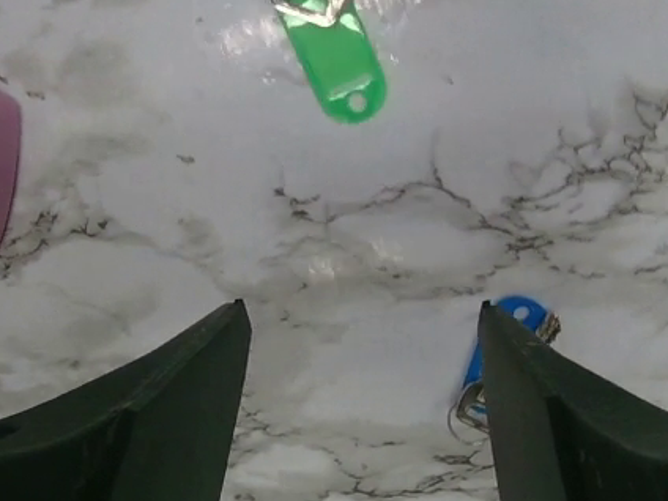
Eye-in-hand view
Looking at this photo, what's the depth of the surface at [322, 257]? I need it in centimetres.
21.6 cm
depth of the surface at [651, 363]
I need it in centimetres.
20.9 cm
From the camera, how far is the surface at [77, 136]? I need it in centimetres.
21.6 cm
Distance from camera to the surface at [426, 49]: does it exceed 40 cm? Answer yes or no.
no
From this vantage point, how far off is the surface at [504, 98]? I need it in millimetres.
187 mm
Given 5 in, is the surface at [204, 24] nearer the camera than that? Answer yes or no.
no
